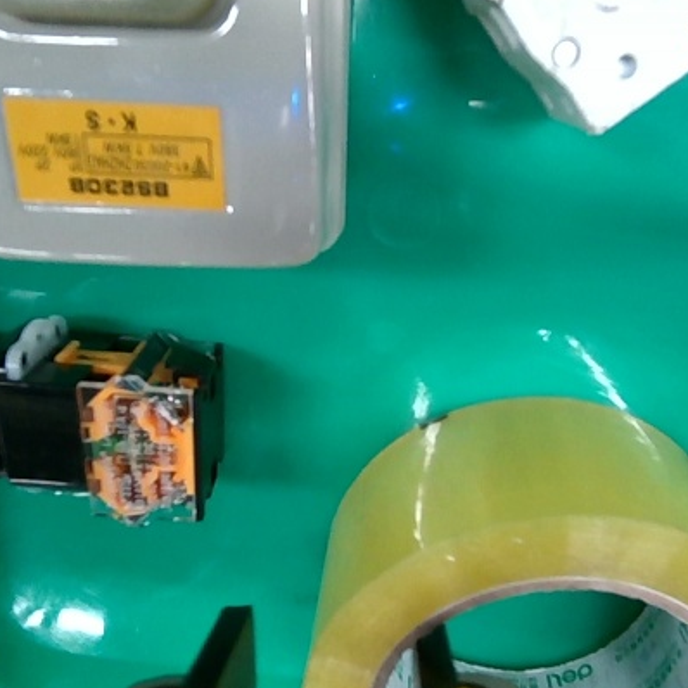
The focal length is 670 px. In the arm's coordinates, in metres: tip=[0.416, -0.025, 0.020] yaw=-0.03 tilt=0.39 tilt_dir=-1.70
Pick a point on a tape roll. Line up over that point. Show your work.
Tape roll: pixel (574, 573)
Spot straight below the gripper: (329, 642)
Error right in the image: about 0.051 m
Error up in the image: about 0.041 m
Image right, in the arm's axes = (cos(yaw), sin(yaw)) = (cos(-0.03), sin(-0.03)) = (1.000, -0.030)
Image up, in the arm's axes = (-sin(yaw), cos(yaw)) = (0.030, 1.000)
Move = error right * image right + error up * image up = 0.051 * (1.000, -0.030) + 0.041 * (0.030, 1.000) = (0.052, 0.039) m
New position = tip + move = (0.416, -0.025) + (0.052, 0.039) = (0.468, 0.014) m
Length of the move = sqrt(0.052^2 + 0.039^2) = 0.065 m
Lined up before the move (within 0.02 m)? 0.065 >= 0.02, so no
